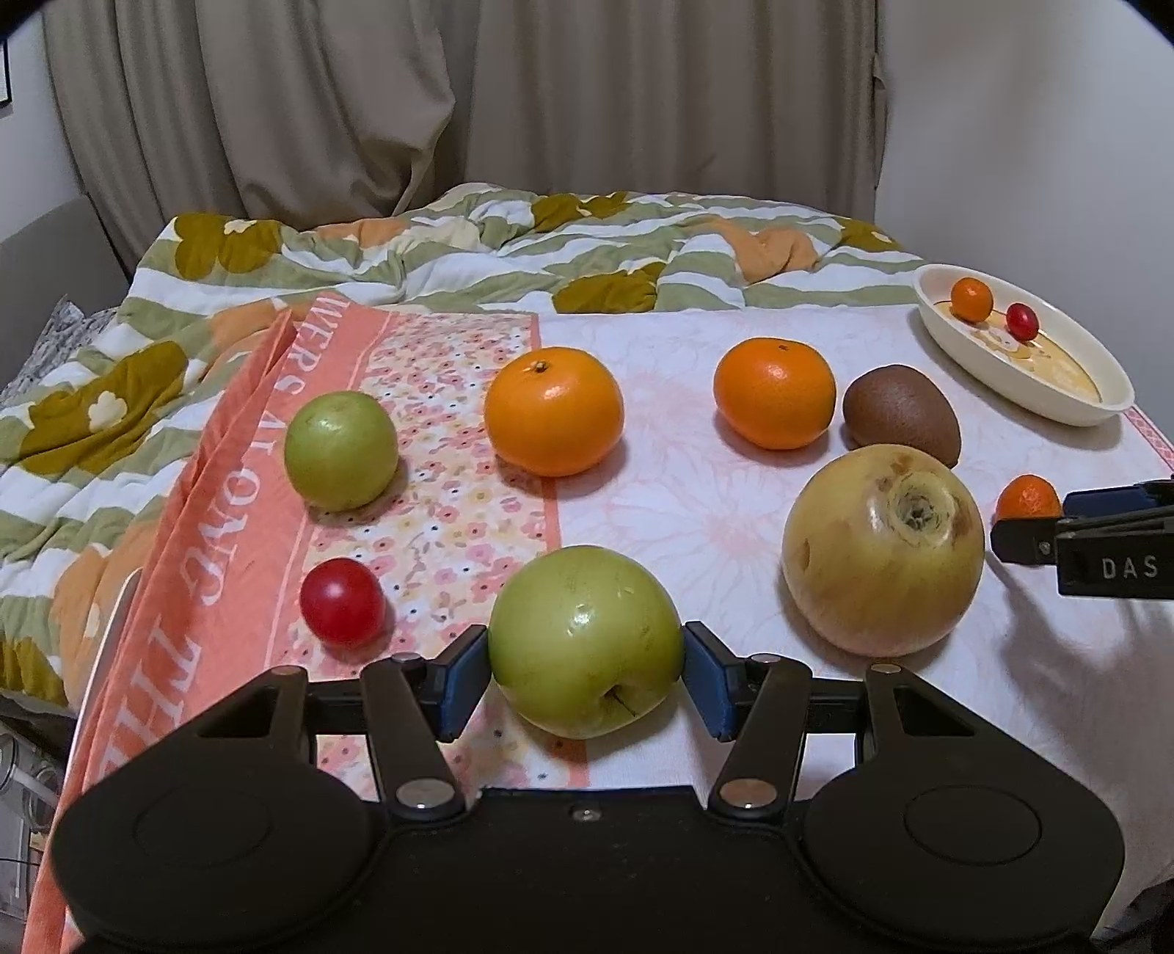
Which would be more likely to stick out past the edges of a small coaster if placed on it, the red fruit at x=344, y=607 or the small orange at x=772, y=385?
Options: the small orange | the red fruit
the small orange

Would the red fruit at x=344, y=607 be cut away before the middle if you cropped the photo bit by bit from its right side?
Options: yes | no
no

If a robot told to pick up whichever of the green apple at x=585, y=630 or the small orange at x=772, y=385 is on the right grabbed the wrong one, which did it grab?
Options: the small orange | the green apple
the green apple

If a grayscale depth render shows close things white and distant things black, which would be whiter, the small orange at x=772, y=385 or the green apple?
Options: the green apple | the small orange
the green apple

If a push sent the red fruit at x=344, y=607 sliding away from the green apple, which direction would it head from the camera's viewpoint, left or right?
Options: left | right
left

